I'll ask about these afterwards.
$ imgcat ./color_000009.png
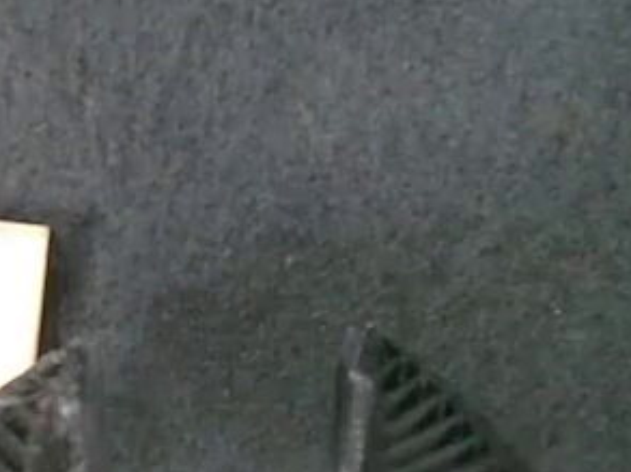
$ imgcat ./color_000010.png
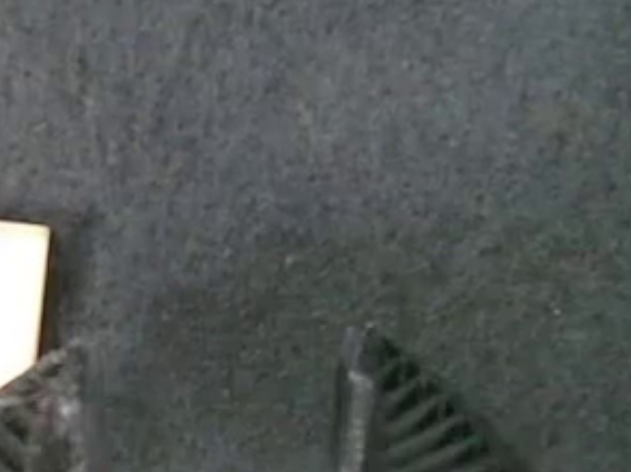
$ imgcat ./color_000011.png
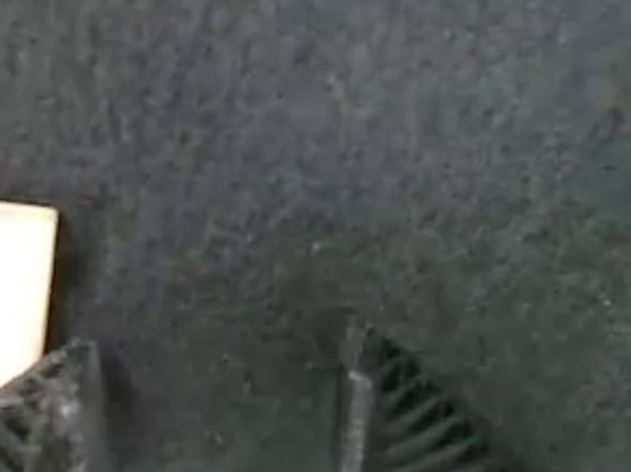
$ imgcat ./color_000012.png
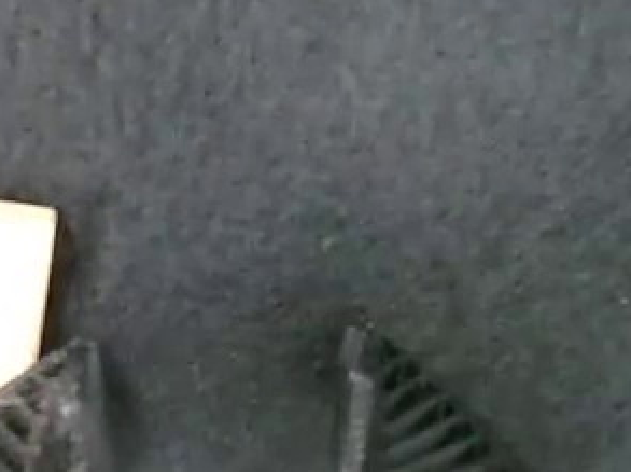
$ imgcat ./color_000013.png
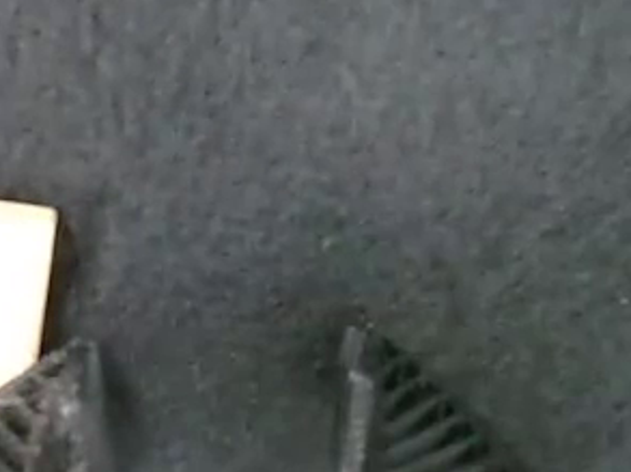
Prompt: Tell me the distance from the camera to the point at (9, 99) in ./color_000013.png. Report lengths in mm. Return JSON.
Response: {"answer_mm": 108}

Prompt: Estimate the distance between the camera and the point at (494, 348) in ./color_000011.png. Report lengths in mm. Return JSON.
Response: {"answer_mm": 132}

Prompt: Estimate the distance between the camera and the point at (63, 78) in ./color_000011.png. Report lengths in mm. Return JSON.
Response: {"answer_mm": 112}

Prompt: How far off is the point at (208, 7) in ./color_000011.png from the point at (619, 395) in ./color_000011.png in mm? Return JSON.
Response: {"answer_mm": 74}

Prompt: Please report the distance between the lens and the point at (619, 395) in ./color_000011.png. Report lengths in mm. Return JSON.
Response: {"answer_mm": 137}

